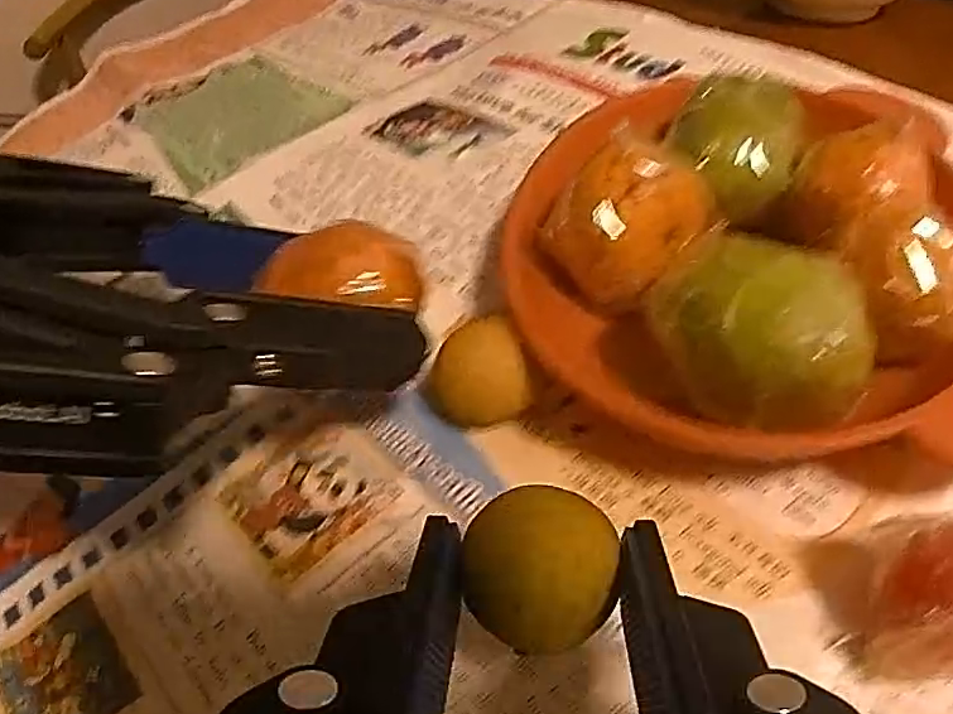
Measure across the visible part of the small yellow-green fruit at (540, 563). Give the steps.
True size ≈ 2.6 cm
Endpoints: (540, 485), (540, 654)
Size in the image = 654 - 485 = 169 px
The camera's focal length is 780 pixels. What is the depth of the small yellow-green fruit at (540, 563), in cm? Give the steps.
Distance from the camera = focal length × true size / size in the image = 780 × 2.6 / 169 = 12.0 cm
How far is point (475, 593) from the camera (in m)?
0.114
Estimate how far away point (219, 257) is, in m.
0.179
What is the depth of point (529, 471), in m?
0.178
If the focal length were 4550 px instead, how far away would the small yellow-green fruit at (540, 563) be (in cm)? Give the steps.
Distance from the camera = focal length × true size / size in the image = 4550 × 2.6 / 169 = 70.0 cm
